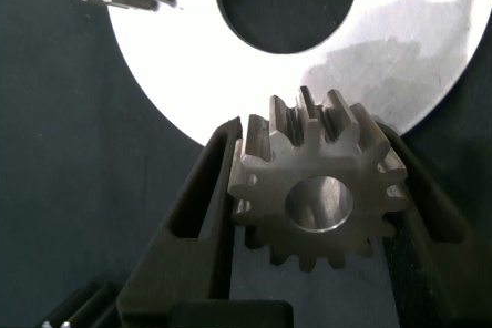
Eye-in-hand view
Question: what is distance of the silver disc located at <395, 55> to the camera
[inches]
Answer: About 5.0 inches.

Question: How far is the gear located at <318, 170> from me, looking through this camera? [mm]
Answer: About 82 millimetres.

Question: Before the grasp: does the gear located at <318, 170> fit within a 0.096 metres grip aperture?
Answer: Yep.

